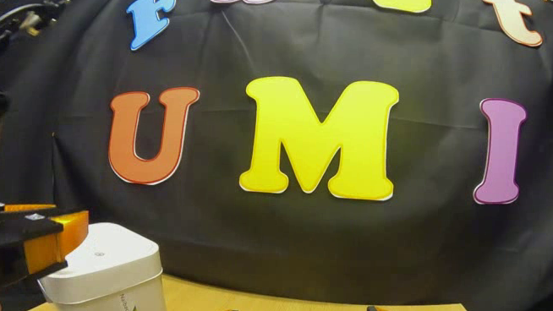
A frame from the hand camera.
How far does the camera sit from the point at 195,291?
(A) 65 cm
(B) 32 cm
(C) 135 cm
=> A
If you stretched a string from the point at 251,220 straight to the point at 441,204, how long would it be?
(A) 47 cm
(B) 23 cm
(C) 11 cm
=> A
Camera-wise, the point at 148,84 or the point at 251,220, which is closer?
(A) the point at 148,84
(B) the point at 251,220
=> B
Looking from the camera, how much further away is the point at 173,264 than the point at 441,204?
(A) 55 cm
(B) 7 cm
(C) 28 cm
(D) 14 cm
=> D
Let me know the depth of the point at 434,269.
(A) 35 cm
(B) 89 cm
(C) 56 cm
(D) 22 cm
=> C
